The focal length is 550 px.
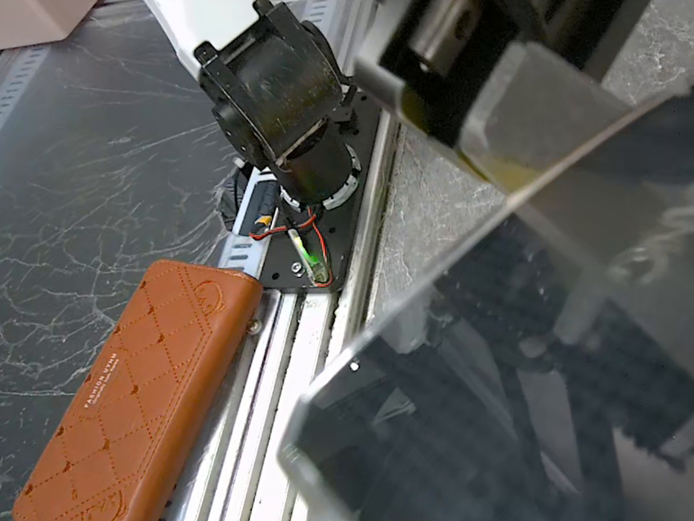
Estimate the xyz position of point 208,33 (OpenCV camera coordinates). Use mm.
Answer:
(-81, -134, 392)

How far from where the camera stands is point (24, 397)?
0.519 meters

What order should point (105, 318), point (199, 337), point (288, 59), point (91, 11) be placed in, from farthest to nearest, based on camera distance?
1. point (91, 11)
2. point (105, 318)
3. point (199, 337)
4. point (288, 59)

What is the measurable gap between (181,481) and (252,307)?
122 mm

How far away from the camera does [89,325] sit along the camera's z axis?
0.532m

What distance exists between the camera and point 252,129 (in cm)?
40.6

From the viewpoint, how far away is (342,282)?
450 millimetres

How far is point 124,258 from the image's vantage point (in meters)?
0.559

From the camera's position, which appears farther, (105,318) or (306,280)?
(105,318)

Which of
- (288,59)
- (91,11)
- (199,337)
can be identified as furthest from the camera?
(91,11)

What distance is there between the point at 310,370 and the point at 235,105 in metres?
0.178

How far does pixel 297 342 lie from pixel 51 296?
0.252 meters

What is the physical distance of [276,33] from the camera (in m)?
0.401

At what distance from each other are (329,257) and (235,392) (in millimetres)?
117

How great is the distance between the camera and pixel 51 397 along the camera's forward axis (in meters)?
0.508

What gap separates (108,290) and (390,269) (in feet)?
0.836

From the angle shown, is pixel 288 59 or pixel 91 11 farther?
pixel 91 11

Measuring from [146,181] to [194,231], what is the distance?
9.5cm

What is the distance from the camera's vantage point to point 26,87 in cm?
77.3

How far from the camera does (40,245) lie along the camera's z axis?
0.611m

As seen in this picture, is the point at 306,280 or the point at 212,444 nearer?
the point at 212,444

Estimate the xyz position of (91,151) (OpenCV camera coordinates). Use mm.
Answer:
(-249, -103, 662)

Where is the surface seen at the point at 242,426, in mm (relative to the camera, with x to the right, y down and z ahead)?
(-68, 111, 420)
